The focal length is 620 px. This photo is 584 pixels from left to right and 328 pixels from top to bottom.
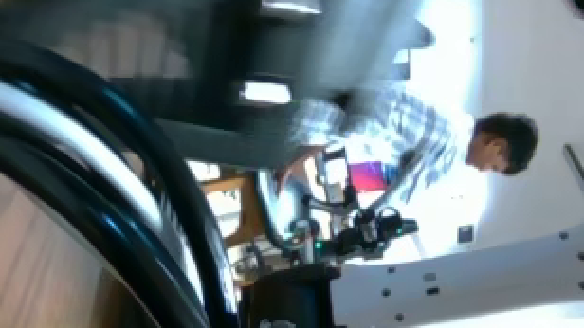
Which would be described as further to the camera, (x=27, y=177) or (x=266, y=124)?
(x=266, y=124)

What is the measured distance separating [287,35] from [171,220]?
1.52 inches

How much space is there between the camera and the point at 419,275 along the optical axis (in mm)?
417

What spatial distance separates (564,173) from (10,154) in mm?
4801

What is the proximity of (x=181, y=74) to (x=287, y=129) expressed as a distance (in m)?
0.024

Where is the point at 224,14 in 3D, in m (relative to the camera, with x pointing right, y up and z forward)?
(-0.011, 0.025, 0.099)

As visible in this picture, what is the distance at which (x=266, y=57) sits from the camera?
0.107m

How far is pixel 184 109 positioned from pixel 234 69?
13mm

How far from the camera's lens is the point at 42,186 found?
0.252 feet

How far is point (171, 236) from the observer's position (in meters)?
0.085

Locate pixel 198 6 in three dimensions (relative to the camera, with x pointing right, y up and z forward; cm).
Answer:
(-1.5, 2.5, 9.7)

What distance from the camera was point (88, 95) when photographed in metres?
0.082

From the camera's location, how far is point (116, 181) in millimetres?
79

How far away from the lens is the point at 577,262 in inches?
15.52

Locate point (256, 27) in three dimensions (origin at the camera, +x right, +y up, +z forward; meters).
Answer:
(-0.006, 0.023, 0.102)

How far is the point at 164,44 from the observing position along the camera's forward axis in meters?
0.102

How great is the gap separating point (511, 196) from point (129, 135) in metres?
4.746

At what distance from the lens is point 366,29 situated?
0.107m

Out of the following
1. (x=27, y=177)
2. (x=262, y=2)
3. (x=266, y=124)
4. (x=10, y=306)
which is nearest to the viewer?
(x=27, y=177)

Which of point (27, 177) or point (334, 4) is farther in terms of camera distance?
point (334, 4)

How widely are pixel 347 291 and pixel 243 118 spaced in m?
0.322

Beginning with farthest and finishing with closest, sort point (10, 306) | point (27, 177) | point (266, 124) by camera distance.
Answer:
point (10, 306) → point (266, 124) → point (27, 177)

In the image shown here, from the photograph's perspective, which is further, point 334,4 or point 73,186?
point 334,4
